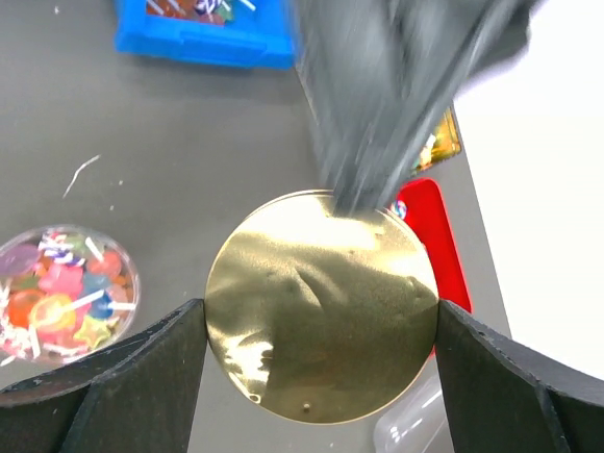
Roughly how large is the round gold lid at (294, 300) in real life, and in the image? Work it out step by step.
Actual size ≈ 8.1 cm
Edges: (211, 271), (432, 348)
Size in pixels = √((432 - 211)² + (348 - 271)²) = 234 px
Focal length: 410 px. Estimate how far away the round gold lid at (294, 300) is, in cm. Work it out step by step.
Distance from the camera = focal length × actual size / size in pixels = 410 × 8.1 / 234 = 14.2 cm
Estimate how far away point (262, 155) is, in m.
0.40
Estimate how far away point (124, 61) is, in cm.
32.3
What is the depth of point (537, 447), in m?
0.07
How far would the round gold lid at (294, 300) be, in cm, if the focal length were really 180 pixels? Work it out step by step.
Distance from the camera = focal length × actual size / size in pixels = 180 × 8.1 / 234 = 6.2 cm
